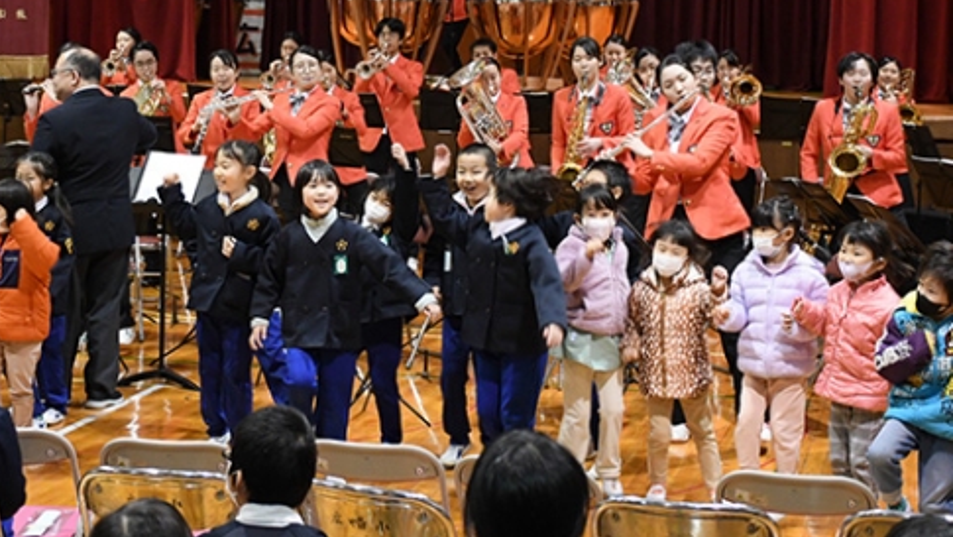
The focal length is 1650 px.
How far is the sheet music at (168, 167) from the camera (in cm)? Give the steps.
Edges: (132, 201), (204, 157)
True span ≈ 41.7 cm
Apparent span = √((204 - 132)² + (201 - 157)²) = 84 px
Distance = focal length · true span / apparent span = 1650 · 41.7 / 84 = 819.1 cm
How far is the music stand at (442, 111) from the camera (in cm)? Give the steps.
Edges: (425, 86), (425, 131)
True span ≈ 30.4 cm
Apparent span = 131 - 86 = 45 px
Distance = focal length · true span / apparent span = 1650 · 30.4 / 45 = 1114.7 cm
